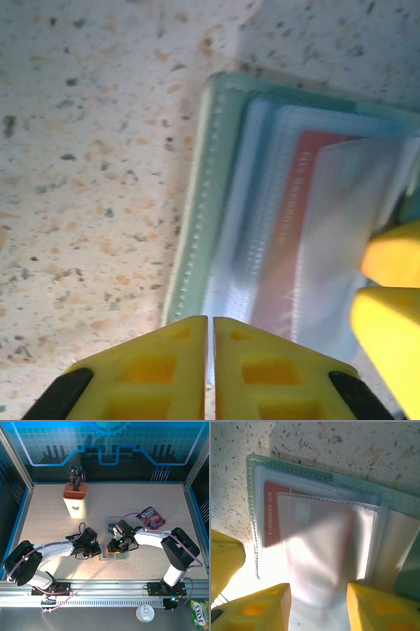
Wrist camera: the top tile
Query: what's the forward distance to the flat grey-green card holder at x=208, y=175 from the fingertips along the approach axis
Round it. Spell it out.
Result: Two centimetres.
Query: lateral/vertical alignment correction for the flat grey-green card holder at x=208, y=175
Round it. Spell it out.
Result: Zero centimetres to the left; four centimetres up.
